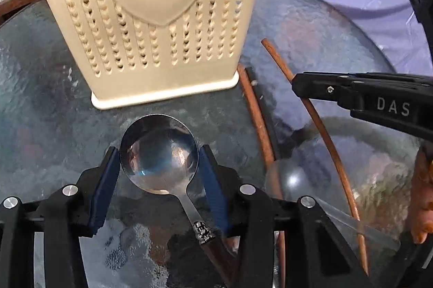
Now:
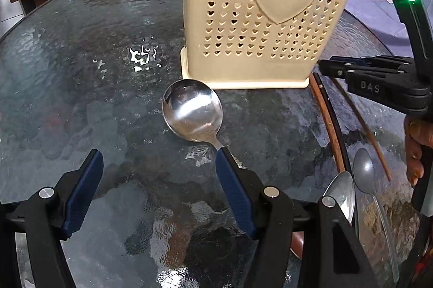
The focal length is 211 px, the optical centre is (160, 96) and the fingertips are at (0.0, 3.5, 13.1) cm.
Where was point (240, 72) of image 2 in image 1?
[146, 84]
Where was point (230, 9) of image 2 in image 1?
[101, 25]
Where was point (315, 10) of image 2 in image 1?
out of view
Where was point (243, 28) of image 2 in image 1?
[125, 40]
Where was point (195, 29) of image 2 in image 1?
[76, 53]
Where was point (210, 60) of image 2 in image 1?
[106, 79]
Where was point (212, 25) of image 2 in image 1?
[89, 45]
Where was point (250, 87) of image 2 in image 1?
[165, 98]
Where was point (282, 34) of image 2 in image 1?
[176, 36]
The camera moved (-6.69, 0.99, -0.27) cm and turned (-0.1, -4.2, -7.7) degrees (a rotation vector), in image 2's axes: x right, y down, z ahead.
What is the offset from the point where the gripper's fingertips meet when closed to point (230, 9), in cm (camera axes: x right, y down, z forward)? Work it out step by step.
Match in image 1: (101, 25)
Lens distortion: too large to triangulate
Estimated depth ≈ 12.4 cm
Right of the camera ≈ 4.6 cm
Down from the camera ≈ -5.7 cm
Offset = (right, down, depth) - fingertips = (4.6, -5.7, 12.4) - (0.0, 3.5, 13.1) = (4.6, -9.2, -0.7) cm
Is that point where the fingertips would close? no
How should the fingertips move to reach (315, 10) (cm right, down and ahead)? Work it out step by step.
Match in image 1: out of view, so can't triangulate
Estimated depth ≈ 11.4 cm
Right of the camera ≈ 11.4 cm
Down from the camera ≈ -6.4 cm
Offset = (right, down, depth) - fingertips = (11.4, -6.4, 11.4) - (0.0, 3.5, 13.1) = (11.4, -9.9, -1.7) cm
Is that point where the fingertips would close? no
